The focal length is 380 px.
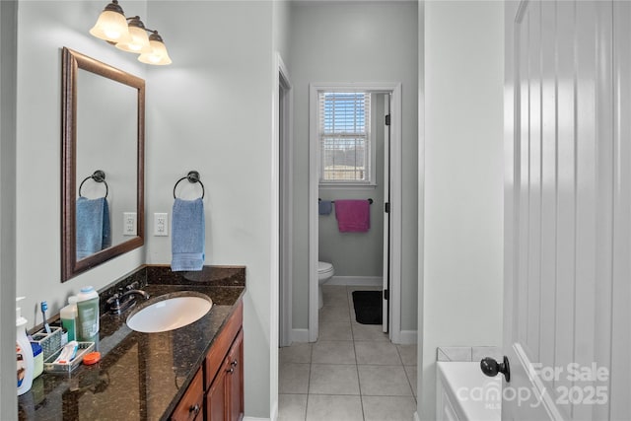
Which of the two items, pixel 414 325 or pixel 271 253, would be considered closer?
pixel 271 253

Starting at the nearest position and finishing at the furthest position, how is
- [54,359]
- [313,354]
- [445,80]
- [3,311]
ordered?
[3,311] < [54,359] < [445,80] < [313,354]

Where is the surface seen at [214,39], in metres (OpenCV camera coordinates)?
(-0.52, -0.88, 1.97)

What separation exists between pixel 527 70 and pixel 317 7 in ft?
8.60

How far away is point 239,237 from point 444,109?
1.23m

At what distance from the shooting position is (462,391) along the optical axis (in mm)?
1674

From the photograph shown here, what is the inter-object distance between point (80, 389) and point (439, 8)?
2.11 meters

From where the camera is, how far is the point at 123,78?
1755 mm

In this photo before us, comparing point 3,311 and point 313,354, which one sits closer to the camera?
point 3,311

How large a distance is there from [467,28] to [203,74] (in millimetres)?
1349

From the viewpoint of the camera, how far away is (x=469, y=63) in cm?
188

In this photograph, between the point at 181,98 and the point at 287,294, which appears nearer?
the point at 181,98

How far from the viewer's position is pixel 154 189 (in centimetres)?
202

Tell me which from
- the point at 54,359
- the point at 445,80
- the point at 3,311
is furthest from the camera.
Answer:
the point at 445,80

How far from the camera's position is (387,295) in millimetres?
3293

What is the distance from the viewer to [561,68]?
0.70 m

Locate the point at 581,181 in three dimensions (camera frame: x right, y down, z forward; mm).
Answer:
(441, -47, 630)

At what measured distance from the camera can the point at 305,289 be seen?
3.13 meters

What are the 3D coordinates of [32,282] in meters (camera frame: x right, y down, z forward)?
(-0.94, 0.24, 1.26)

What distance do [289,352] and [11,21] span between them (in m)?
2.92

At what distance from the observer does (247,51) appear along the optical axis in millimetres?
1960

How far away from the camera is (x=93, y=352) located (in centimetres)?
123

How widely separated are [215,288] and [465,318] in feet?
4.26
